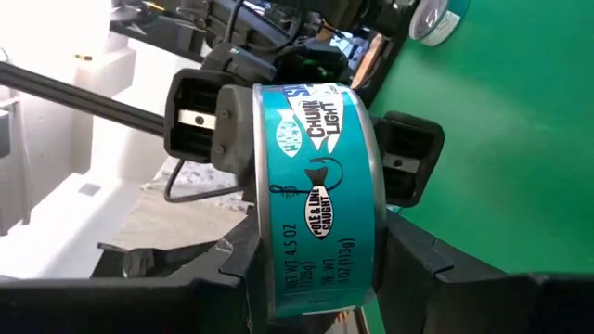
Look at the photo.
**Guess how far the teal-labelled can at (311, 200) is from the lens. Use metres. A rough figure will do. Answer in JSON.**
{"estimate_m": 0.08}

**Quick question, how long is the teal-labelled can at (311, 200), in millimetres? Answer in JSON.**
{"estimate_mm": 72}

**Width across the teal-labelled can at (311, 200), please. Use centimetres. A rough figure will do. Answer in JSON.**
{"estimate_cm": 3}

